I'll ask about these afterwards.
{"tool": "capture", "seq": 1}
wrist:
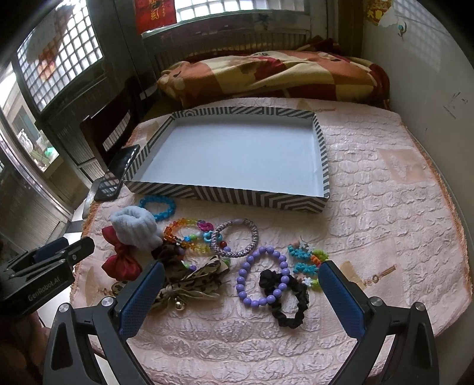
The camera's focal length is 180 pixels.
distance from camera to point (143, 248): 20.7 centimeters
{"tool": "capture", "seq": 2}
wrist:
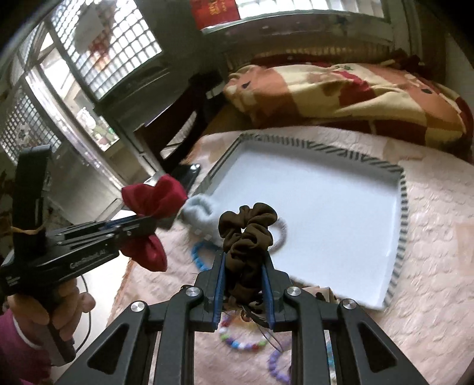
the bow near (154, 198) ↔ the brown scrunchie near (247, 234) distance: 13.0 centimeters
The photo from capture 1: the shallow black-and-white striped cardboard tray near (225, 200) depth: 25.0 centimeters
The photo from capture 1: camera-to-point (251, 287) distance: 19.4 centimeters
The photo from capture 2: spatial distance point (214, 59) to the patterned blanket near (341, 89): 49.1 centimeters
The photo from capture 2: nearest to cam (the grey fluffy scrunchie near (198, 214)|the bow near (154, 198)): the bow
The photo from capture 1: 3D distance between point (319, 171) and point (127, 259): 31.0 centimeters
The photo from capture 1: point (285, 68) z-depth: 34.4 centimeters
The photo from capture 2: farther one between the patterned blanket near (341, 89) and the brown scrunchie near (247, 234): the patterned blanket
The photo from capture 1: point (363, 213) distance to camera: 22.4 centimeters
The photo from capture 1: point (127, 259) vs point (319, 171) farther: point (319, 171)
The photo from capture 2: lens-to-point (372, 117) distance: 26.0 centimeters
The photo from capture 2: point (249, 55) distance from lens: 47.0 centimeters
